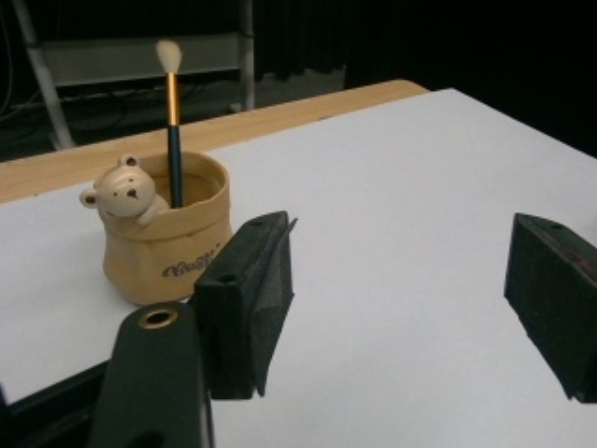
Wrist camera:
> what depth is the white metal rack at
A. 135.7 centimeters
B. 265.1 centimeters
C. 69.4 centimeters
A. 135.7 centimeters
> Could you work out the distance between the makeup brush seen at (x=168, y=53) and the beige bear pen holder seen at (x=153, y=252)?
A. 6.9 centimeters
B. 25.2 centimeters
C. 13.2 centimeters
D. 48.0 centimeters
C. 13.2 centimeters
